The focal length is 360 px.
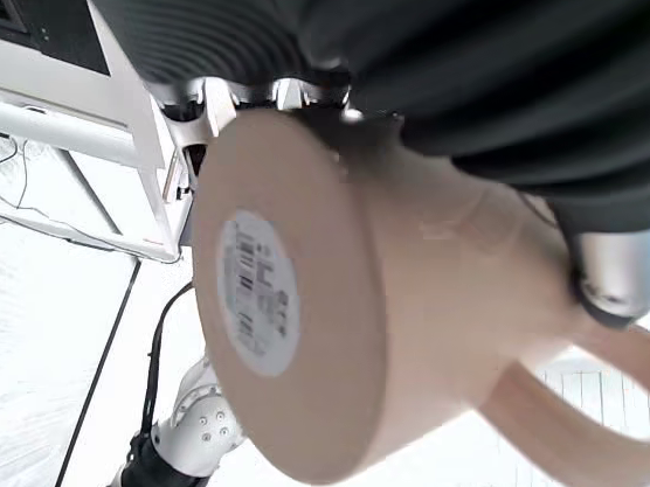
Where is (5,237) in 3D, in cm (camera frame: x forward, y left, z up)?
(135.7, 121.0, 2.2)

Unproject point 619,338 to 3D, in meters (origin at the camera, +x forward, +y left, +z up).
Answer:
(0.090, -0.072, -0.023)

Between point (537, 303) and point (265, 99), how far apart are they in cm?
8.4

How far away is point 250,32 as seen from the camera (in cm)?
7.3

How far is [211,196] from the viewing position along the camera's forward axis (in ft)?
0.317

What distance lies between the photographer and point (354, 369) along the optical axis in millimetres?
67

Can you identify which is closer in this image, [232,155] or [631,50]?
[631,50]

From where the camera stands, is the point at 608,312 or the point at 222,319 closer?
the point at 608,312

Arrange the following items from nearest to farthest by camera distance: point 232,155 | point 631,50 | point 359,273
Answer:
point 631,50, point 359,273, point 232,155

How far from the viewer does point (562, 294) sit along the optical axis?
0.273 feet

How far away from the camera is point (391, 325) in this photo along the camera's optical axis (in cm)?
6.1

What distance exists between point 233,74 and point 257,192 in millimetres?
33

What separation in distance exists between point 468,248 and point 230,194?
2.14 inches

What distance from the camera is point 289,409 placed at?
0.082 meters

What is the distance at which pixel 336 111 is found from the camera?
0.235 feet

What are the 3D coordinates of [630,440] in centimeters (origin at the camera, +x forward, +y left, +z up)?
(7.4, -6.3, -4.1)

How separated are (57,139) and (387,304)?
82.8 cm

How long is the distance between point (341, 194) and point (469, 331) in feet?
0.125

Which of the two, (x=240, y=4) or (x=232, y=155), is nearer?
(x=240, y=4)

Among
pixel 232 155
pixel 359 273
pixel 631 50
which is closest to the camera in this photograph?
pixel 631 50

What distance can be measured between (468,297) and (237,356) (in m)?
0.060

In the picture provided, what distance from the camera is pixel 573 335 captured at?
8.7 cm

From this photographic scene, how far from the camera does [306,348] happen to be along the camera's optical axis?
75 millimetres
